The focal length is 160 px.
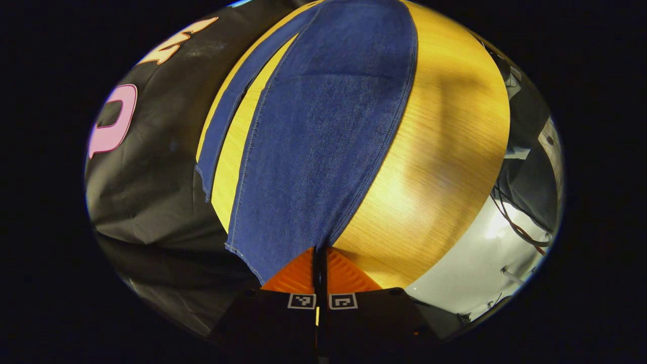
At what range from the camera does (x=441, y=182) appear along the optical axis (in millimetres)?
87

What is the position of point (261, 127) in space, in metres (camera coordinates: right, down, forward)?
(-0.085, -0.090, 0.196)

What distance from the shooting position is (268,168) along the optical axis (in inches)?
7.25

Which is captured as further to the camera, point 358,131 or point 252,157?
point 252,157

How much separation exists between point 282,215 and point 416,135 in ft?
0.50

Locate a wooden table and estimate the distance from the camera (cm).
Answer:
[445, 151], 8.4 cm

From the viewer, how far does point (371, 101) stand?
11.1 centimetres

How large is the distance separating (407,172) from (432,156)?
0.02m

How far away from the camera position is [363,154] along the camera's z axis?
118 mm

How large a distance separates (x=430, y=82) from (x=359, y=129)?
80 millimetres

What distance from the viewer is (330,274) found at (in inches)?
3.58

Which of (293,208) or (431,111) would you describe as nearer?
(431,111)

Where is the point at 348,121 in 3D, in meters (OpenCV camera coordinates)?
(0.021, -0.060, 0.124)

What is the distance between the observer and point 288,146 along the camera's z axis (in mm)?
165

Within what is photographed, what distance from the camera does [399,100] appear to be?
9.8 centimetres

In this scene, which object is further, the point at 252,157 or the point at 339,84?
the point at 252,157

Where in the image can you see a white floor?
(470, 268)

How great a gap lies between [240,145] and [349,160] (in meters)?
0.21

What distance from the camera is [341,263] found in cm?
10.6
